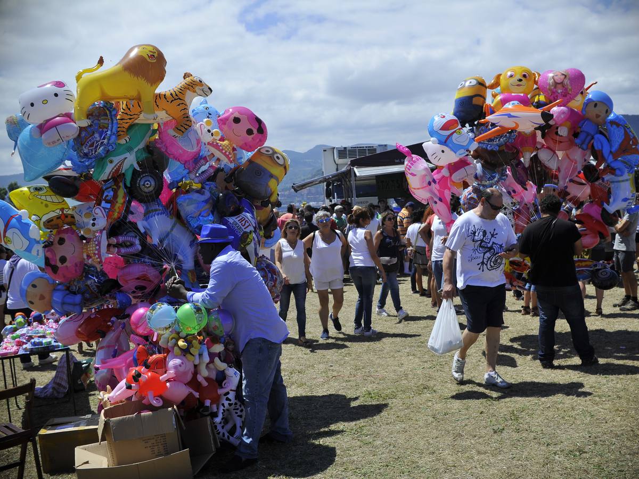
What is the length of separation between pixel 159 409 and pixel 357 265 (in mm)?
4781

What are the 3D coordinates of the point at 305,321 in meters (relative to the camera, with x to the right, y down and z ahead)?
(-0.23, 1.36, 9.44)

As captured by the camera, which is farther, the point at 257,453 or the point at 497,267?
the point at 497,267

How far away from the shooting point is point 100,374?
5120mm

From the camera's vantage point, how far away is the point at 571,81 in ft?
22.4

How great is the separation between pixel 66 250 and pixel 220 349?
1769mm

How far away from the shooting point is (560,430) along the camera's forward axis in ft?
14.7

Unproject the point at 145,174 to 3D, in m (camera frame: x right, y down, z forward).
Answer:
(-1.64, -0.62, 5.36)

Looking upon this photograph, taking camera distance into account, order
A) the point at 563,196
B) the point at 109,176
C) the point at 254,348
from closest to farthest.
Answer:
the point at 254,348 < the point at 109,176 < the point at 563,196

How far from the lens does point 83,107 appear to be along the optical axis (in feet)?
15.6

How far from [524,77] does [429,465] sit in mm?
5398

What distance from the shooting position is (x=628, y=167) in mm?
6782

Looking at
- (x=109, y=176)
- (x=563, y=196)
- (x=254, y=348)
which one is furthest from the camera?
(x=563, y=196)

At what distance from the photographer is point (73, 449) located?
4.57 metres

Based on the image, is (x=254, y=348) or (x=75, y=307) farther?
(x=75, y=307)

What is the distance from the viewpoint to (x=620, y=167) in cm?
676

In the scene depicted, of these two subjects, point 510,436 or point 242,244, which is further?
point 242,244

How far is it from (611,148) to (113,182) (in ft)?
18.6

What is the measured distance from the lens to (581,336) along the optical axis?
6.07 m

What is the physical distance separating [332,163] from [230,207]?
22658mm

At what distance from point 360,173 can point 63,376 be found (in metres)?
14.9

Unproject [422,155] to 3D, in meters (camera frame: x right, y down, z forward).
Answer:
(3.35, -2.76, 18.41)

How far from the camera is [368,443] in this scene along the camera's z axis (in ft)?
15.2
